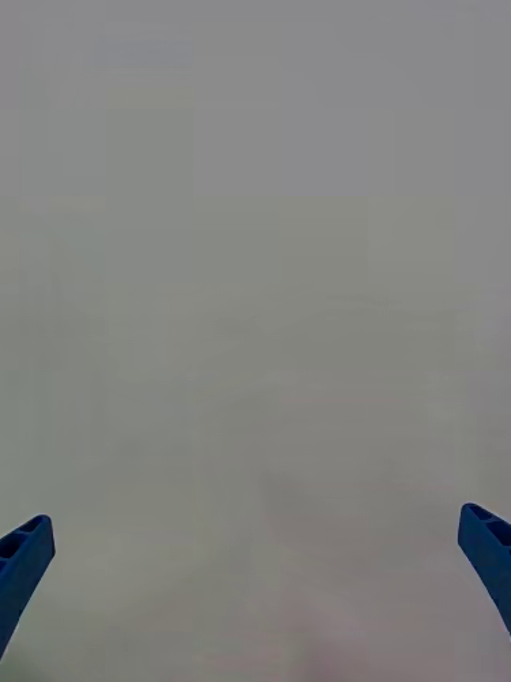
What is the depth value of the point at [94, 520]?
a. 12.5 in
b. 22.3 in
a.
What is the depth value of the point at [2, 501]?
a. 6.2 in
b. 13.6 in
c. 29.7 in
b.
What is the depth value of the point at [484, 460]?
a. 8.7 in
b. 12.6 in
a.
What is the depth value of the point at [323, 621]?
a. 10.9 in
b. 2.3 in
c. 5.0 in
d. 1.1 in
a.
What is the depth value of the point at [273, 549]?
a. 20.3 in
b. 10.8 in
b.
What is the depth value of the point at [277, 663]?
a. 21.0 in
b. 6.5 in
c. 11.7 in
c.
